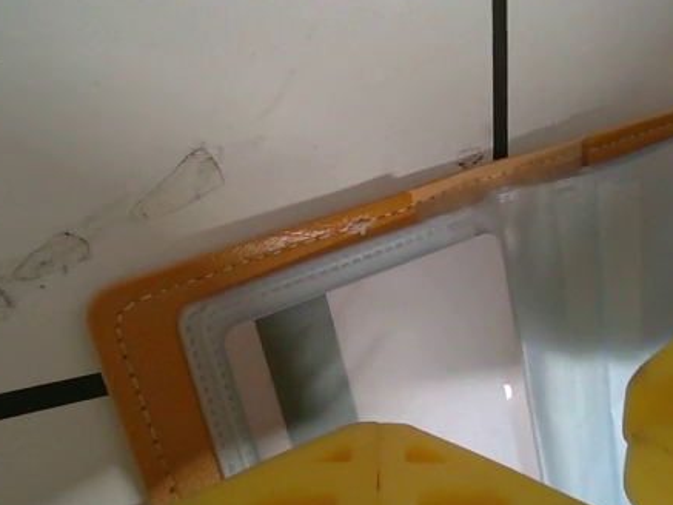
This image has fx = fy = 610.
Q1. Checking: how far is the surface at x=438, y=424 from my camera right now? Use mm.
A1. 117 millimeters

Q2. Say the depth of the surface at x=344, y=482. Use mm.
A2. 74 millimeters

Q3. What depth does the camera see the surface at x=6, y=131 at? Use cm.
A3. 8.5 centimeters

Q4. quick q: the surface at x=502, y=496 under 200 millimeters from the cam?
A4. Yes

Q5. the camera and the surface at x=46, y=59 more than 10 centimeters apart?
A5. No

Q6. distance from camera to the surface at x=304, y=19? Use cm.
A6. 10.0 centimeters

